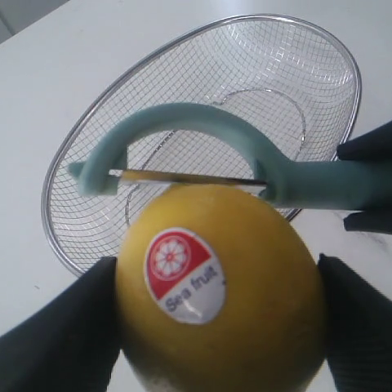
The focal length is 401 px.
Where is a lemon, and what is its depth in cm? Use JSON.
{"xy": [216, 285], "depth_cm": 9.3}
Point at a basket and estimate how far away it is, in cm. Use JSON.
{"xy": [345, 64], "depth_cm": 36.8}
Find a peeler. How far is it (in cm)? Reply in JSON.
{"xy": [362, 183], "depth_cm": 13.2}
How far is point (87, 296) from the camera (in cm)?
9.6
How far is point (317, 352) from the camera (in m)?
0.102
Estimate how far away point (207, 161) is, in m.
0.398
